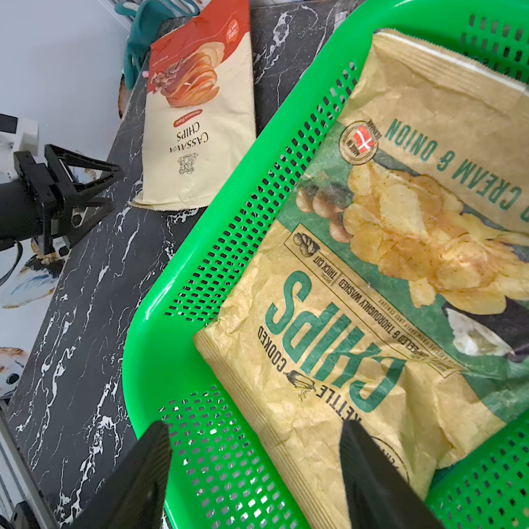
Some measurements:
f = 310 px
How should the gripper move laterally to back off from the CHIPS bag at x=493, y=236: to the right or to the left?
Options: right | left
left
For the gripper to move toward the CHIPS bag at x=493, y=236, is the correct image-space direction up or down?
Options: down | up
up
